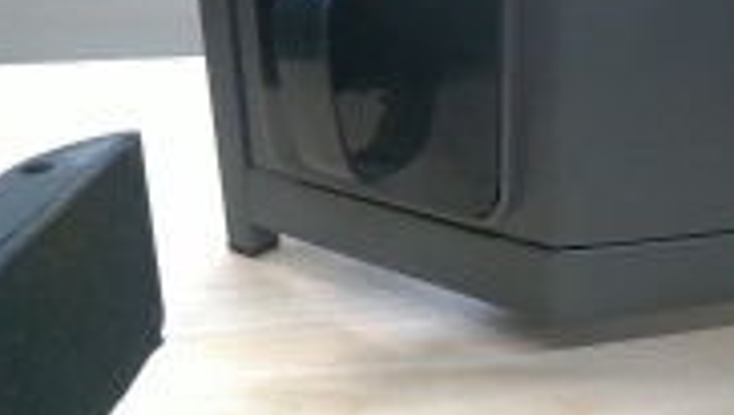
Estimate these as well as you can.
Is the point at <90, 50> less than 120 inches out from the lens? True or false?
True
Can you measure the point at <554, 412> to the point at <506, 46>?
2.9 inches
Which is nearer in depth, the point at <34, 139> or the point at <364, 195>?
The point at <364, 195>
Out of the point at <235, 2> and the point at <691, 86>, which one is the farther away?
The point at <235, 2>
